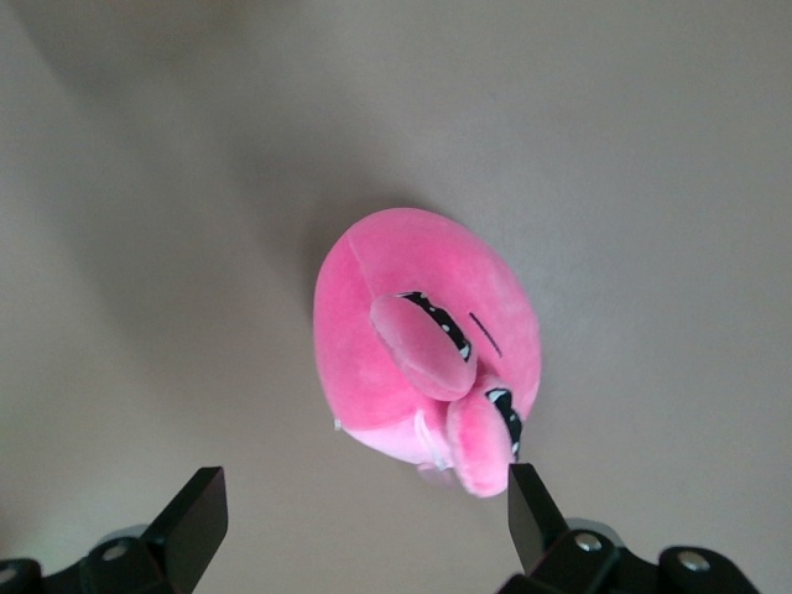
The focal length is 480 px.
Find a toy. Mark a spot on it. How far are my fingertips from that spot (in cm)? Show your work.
Where the fingertips would meet: pixel (367, 473), depth ≈ 16.4 cm
Toy: pixel (427, 328), depth ≈ 22.9 cm
Ahead = object depth − fingertip depth = 22.9 − 16.4 = 6.5 cm
Right of the fingertips ≈ 2.4 cm
Down from the fingertips ≈ -4.6 cm
Straight-line distance = √(ahead² + right² + down²) = √(6.5² + 2.4² + (-4.6)²) = 8.3 cm
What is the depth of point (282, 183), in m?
0.399
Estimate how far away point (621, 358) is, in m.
0.398
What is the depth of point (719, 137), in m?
0.367
